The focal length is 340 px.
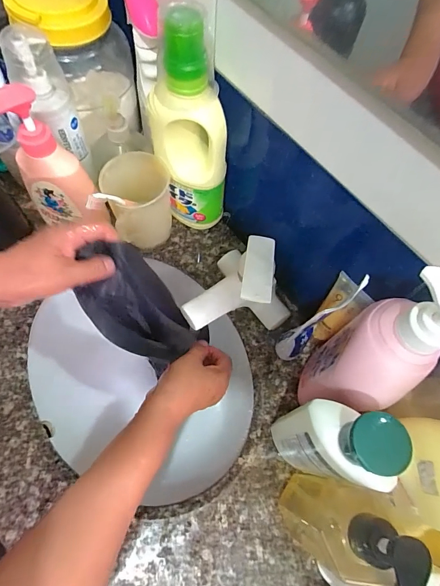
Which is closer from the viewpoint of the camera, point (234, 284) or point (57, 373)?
point (234, 284)

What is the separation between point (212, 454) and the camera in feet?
1.615

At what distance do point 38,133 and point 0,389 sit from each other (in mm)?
309

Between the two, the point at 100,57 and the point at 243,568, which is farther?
the point at 100,57

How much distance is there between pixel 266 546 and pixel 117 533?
0.189 m

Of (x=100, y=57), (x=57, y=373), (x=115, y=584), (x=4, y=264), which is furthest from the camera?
(x=57, y=373)

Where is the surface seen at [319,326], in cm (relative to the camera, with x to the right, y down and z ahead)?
(12.7, 4.2, 43.3)

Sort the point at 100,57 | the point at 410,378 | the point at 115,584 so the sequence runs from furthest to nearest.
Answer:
the point at 100,57, the point at 115,584, the point at 410,378

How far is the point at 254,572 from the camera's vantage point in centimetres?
36.4

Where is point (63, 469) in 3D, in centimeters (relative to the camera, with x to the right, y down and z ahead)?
(-18.3, 20.6, 39.8)

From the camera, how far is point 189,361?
401 millimetres

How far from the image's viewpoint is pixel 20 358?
44.8 cm

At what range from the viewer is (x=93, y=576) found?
0.811ft

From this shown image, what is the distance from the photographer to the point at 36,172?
1.313ft

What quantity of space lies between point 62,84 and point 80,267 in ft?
0.842

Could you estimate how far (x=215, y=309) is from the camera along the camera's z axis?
440 mm

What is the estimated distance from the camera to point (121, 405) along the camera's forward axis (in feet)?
1.794

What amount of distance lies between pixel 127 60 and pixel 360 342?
1.545ft

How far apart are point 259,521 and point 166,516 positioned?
10.6 centimetres

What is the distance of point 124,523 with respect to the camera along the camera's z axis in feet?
0.923

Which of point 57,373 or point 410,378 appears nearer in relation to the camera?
point 410,378

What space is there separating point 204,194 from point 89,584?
0.417 m

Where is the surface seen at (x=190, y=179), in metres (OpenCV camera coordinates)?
(-0.039, -0.150, 0.450)
